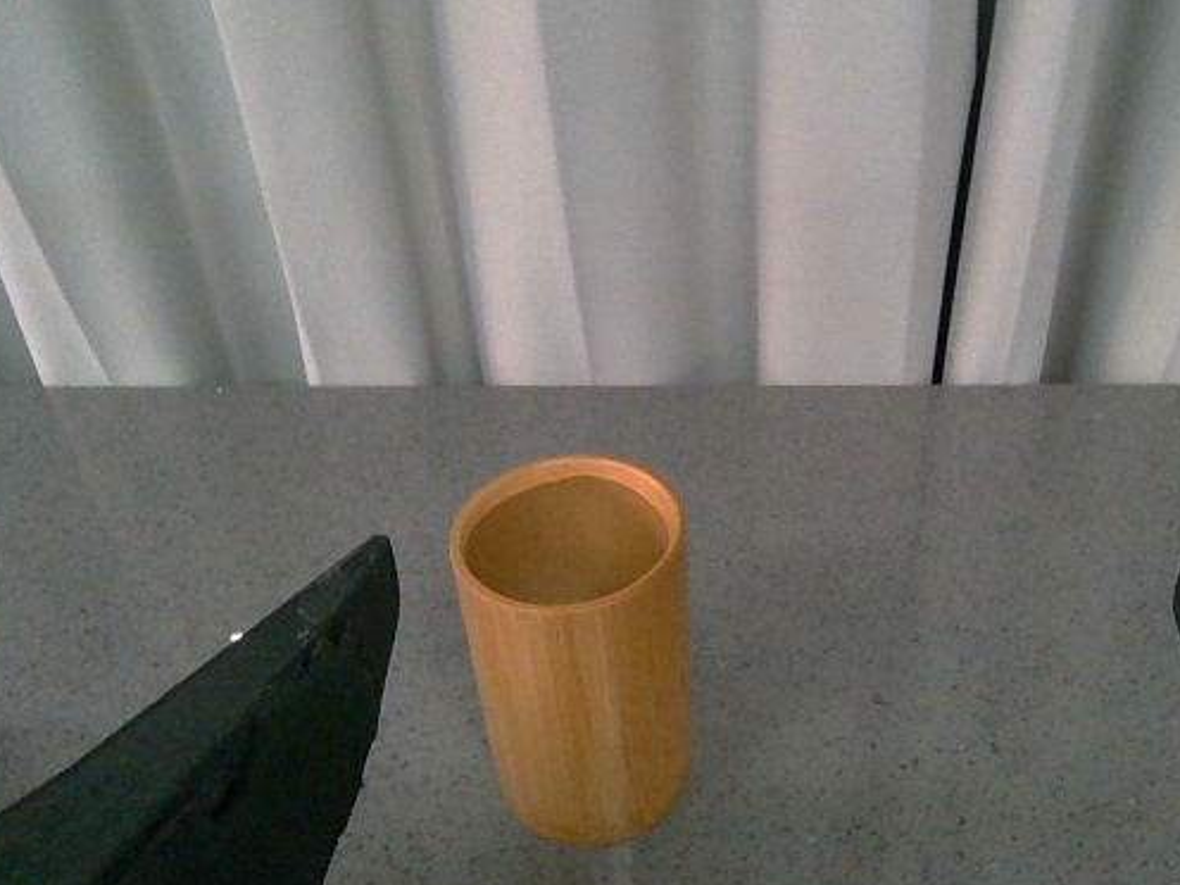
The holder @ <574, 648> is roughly 7.6 cm across.
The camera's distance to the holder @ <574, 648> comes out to 30.4 cm.
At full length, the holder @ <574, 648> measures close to 14.6 cm.
